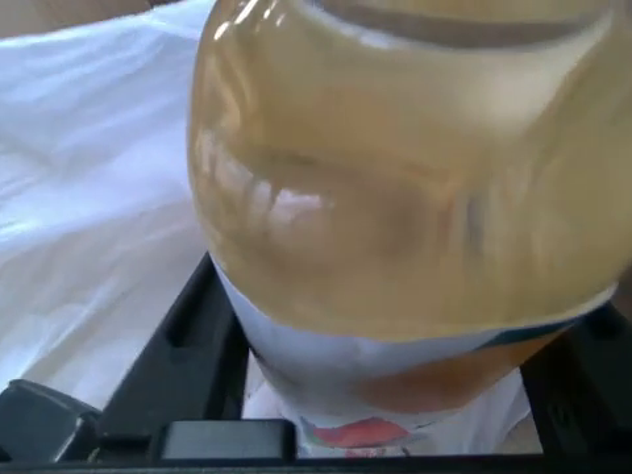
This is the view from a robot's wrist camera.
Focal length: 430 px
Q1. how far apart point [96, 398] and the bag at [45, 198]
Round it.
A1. 10 cm.

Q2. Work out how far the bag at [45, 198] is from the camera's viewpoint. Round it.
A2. 21 cm.

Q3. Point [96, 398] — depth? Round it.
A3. 19 cm.

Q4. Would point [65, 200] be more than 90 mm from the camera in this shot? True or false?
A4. True.

